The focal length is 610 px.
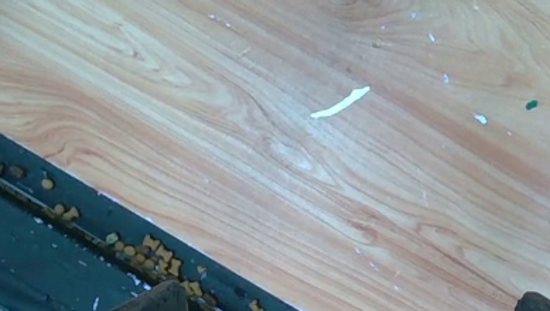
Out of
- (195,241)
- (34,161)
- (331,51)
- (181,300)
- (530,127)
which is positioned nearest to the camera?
(181,300)

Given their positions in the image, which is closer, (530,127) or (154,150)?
(530,127)

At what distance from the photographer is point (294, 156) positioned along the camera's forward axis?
0.326 meters

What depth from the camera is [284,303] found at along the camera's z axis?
0.351 metres

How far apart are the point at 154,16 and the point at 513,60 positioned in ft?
0.624

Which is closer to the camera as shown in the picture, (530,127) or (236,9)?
(530,127)

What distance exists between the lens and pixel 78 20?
1.195 feet

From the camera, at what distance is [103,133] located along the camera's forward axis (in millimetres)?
364

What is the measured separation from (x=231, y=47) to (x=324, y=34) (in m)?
0.051

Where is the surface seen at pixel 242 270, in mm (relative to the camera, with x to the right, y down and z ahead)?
(-17, 64, 340)

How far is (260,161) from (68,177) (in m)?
0.132

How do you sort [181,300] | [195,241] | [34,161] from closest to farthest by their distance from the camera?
1. [181,300]
2. [195,241]
3. [34,161]

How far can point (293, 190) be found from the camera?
0.328 meters

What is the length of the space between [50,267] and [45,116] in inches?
3.52

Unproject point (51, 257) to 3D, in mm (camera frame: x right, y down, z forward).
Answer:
(-131, 62, 382)

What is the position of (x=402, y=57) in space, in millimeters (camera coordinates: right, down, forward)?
(64, -49, 304)

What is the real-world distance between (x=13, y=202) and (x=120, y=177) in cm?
7.7

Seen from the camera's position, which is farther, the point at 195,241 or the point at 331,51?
the point at 195,241

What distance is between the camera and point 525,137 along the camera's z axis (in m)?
0.285

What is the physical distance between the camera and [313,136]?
12.68 inches

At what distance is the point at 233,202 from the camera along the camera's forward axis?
13.37 inches

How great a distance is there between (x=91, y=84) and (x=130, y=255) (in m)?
0.103

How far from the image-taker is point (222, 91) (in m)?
0.338
